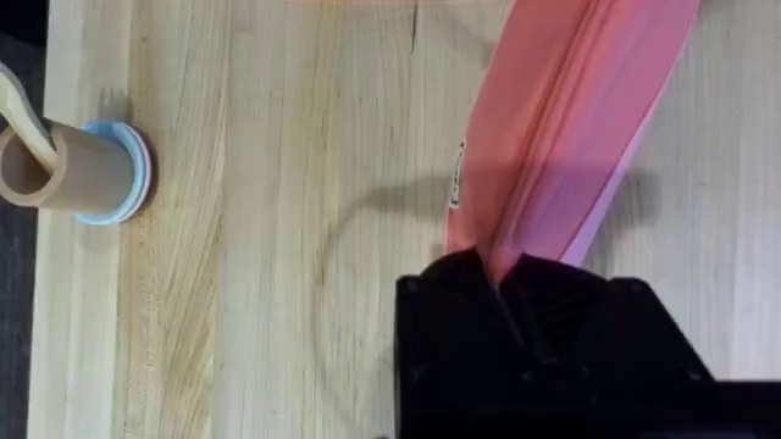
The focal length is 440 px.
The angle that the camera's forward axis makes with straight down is 15 deg.
